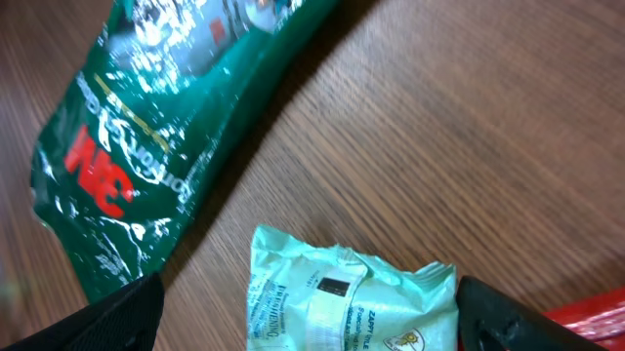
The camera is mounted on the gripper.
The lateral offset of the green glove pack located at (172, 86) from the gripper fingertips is 6.9 cm left.
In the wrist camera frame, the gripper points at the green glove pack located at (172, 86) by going up.
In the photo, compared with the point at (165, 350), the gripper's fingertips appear higher.
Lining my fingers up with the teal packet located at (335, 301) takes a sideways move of 0.8 cm right.
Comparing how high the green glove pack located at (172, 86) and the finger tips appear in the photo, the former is higher.
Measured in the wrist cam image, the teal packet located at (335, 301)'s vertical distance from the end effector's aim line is 0.3 cm down.
